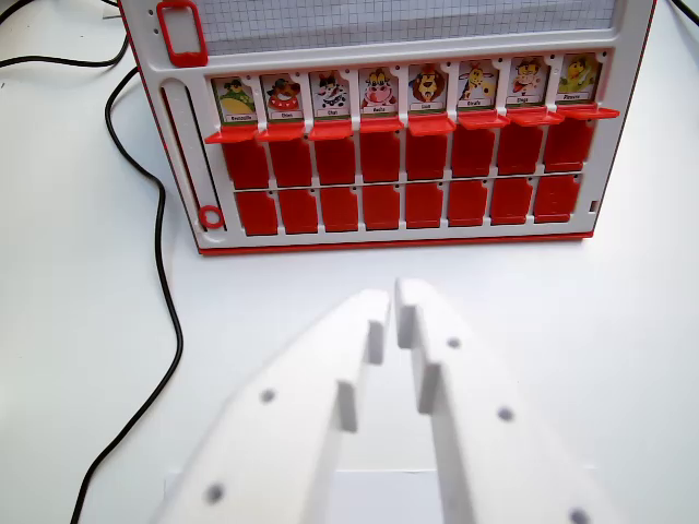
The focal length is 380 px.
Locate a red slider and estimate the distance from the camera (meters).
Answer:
(180,33), 0.226 meters

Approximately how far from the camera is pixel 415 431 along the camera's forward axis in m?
0.26

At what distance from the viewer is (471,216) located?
0.29m

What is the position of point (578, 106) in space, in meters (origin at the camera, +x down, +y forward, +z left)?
(-0.092, 0.245, -0.147)

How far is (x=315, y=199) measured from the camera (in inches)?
11.05

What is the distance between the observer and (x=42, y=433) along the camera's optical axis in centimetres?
27.0

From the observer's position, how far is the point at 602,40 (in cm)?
22.3

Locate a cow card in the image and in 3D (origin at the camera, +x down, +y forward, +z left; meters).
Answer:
(330, 96), at (-0.100, 0.250, 0.014)

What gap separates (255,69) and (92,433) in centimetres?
27.6

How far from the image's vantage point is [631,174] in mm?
313

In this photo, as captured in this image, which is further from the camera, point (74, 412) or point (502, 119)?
point (74, 412)

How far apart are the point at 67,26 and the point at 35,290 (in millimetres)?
296

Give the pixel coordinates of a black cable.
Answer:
(157, 251)

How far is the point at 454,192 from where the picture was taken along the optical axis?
0.902 ft

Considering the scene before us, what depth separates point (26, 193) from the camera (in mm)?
342

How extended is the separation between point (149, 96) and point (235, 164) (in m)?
0.07

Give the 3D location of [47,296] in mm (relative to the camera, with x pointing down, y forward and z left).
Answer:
(40, 307, 246)

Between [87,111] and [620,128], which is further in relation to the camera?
[87,111]

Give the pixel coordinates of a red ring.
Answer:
(211, 218)

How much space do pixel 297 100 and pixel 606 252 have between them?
25.6 centimetres
